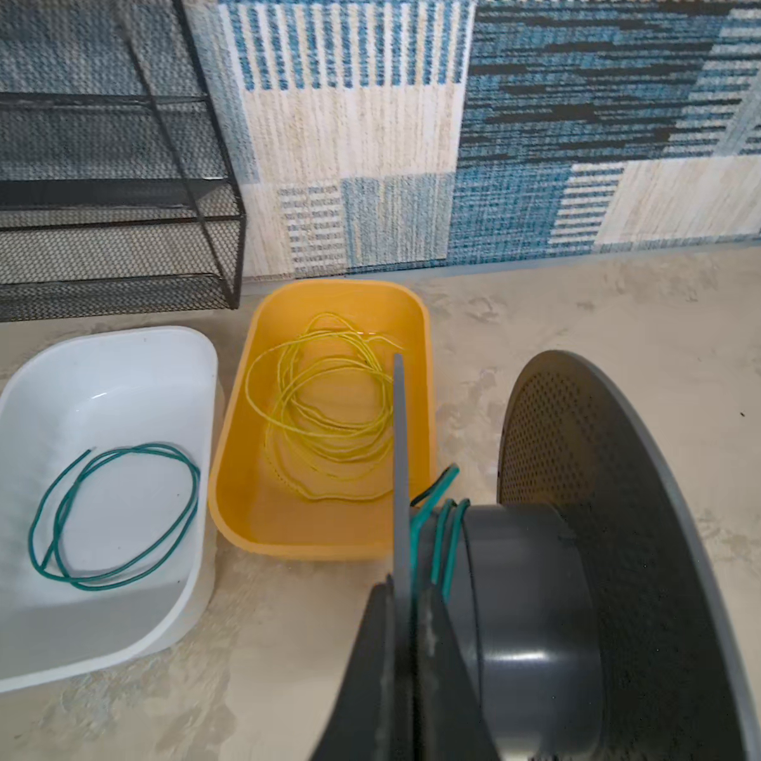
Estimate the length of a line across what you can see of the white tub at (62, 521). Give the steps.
True size ≈ 24.9 cm
Edge pixels: (60, 679), (65, 341)
Size in pixels = √((65 - 60)² + (679 - 341)²) = 338 px
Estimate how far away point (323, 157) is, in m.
0.45
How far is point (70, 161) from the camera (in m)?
0.40
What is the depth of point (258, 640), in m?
0.31
